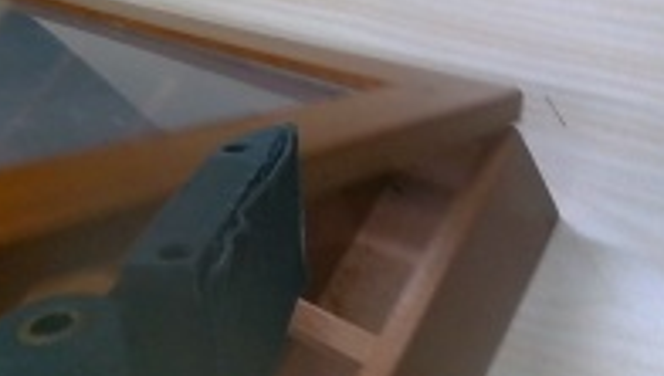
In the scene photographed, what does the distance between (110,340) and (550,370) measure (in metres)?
0.161

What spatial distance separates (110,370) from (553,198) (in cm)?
18.6

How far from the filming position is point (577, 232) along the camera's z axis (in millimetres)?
221

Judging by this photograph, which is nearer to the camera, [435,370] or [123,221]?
[123,221]

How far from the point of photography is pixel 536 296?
218mm

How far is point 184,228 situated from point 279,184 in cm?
1.8

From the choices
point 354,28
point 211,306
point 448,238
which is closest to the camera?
point 211,306

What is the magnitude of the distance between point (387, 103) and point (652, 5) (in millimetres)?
126

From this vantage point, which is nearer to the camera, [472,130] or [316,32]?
[472,130]

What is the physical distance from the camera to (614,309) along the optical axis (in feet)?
0.672

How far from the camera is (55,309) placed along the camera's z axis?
77 mm

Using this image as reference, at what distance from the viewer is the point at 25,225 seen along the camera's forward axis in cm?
10.6

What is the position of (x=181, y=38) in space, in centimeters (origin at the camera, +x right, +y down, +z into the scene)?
(-5.5, -5.6, 28.5)

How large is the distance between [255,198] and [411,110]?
9.5 centimetres

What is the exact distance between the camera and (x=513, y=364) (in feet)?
0.695

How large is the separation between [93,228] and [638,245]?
158mm

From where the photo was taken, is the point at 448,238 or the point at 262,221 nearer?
the point at 262,221

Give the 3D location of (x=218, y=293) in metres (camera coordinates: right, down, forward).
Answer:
(-0.011, 0.011, 0.080)

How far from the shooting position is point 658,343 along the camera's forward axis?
19.4cm

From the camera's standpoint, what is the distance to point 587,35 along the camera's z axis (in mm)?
255

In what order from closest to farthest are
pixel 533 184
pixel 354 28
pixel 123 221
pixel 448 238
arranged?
pixel 123 221 → pixel 448 238 → pixel 533 184 → pixel 354 28

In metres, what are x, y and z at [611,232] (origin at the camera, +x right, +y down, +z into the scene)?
(0.085, 0.014, 0.216)

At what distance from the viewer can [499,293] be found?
0.205 meters
